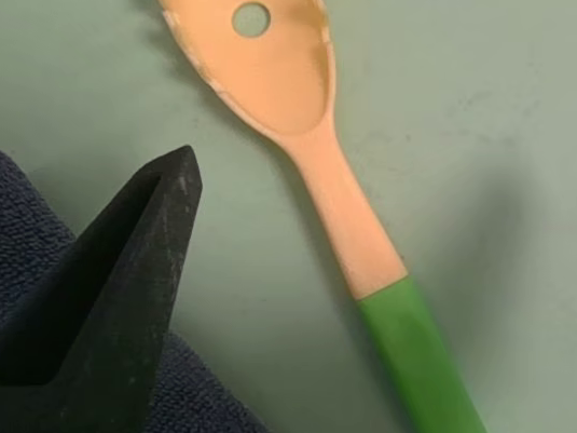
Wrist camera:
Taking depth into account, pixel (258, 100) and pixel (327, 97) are 1.6 centimeters apart.
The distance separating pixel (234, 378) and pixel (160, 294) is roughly 7.3 centimeters.
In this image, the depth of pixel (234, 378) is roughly 17.4 centimeters.
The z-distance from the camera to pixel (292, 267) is 17.5 centimeters.
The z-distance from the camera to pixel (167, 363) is 14.6 centimeters.
